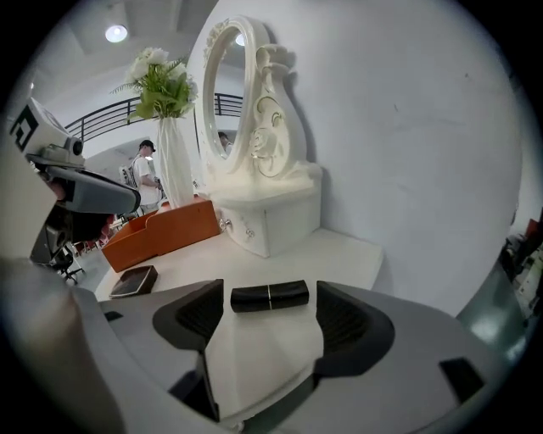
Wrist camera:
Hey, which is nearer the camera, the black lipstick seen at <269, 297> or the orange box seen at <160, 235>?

The black lipstick.

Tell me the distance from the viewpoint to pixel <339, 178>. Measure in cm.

20.4 centimeters.

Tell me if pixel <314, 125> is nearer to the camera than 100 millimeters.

No.

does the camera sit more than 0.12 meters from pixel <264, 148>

Yes.

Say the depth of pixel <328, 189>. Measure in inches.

8.9 inches.

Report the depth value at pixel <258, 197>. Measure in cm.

16.9 centimeters.

